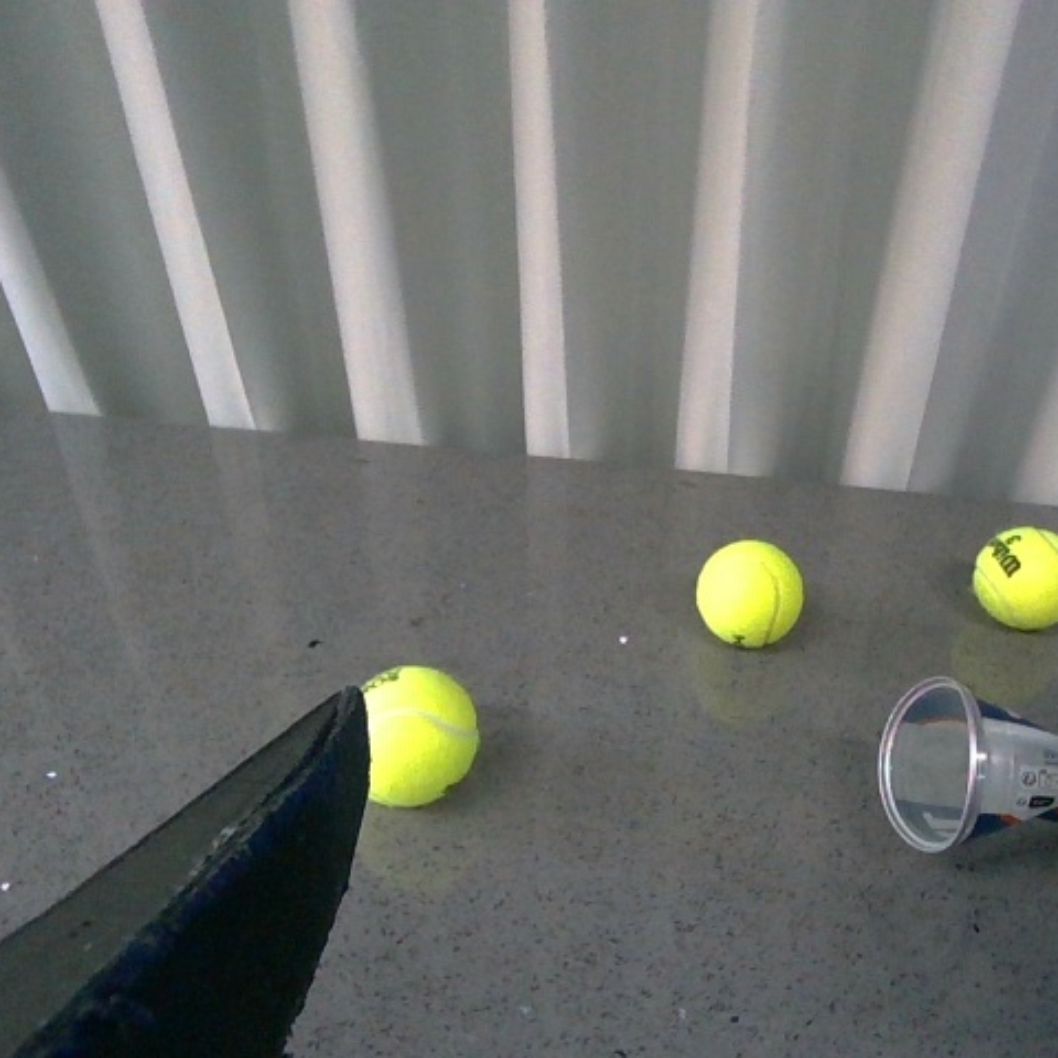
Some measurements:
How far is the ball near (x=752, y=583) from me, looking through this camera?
529 millimetres
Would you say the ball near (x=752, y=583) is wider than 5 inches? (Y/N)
N
